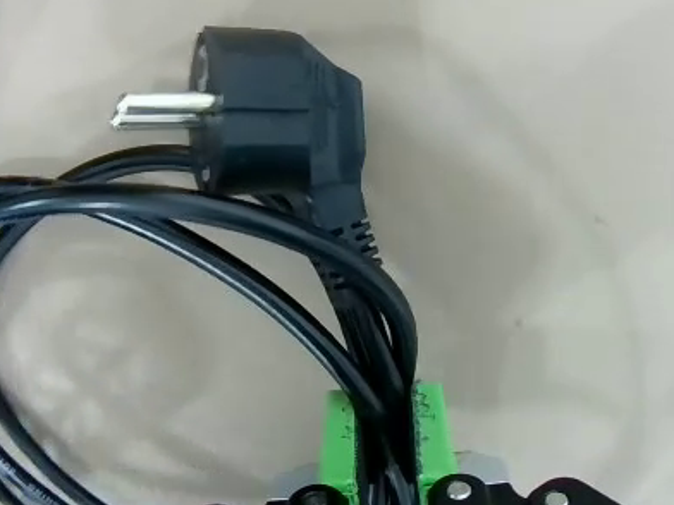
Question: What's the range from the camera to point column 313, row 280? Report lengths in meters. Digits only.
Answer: 0.170

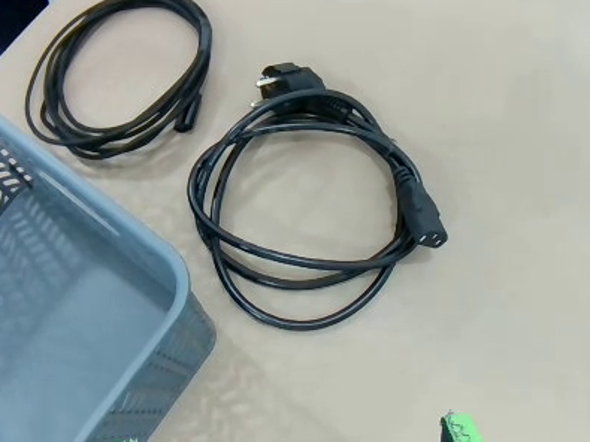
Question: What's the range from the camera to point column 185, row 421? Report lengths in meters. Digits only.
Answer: 0.326

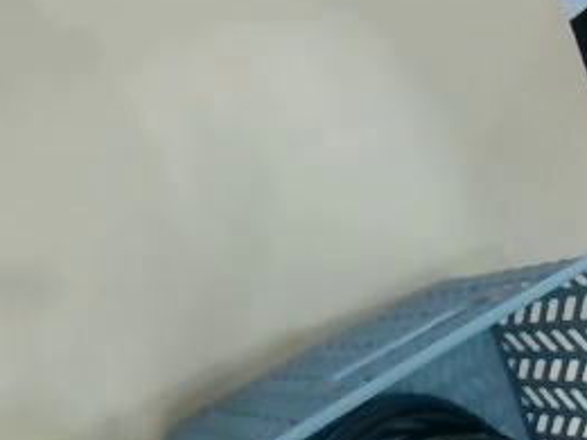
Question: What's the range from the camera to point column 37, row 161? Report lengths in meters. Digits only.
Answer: 0.381

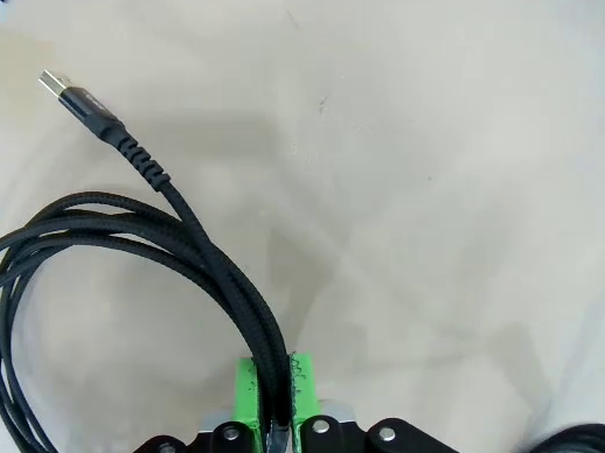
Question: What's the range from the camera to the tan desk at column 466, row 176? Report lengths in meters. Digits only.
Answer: 0.179

